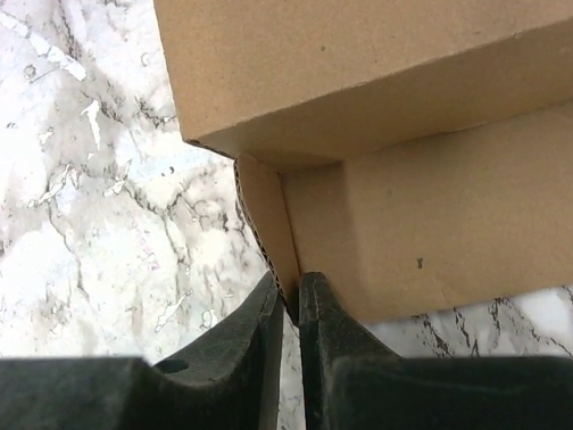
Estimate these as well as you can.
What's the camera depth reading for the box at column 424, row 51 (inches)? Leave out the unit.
3.5
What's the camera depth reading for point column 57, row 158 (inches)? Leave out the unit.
7.8
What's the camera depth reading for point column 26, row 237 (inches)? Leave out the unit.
8.0
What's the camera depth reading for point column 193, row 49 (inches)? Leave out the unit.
4.1
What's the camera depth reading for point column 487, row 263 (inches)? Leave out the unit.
5.5
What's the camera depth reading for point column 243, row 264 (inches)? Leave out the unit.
6.7
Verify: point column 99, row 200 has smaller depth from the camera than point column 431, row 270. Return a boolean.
False
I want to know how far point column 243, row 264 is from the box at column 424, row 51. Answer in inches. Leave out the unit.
4.2
